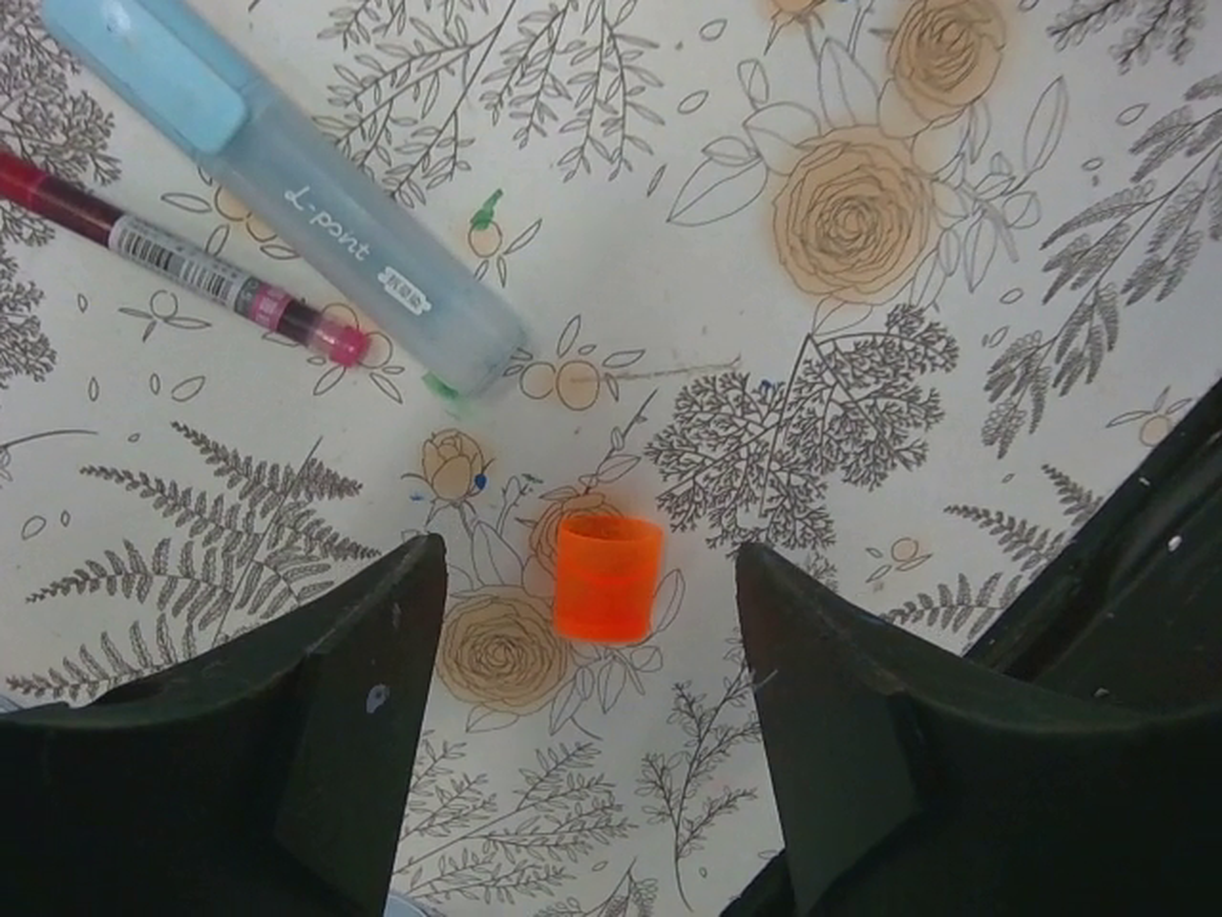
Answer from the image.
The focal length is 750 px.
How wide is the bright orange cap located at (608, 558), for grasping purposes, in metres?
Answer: 0.025 m
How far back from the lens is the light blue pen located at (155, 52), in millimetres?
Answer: 148 mm
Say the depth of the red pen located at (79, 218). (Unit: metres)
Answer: 0.166 m
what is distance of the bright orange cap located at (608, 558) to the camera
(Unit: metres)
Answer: 0.188 m
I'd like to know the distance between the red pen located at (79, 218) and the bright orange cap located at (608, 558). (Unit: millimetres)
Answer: 144 mm
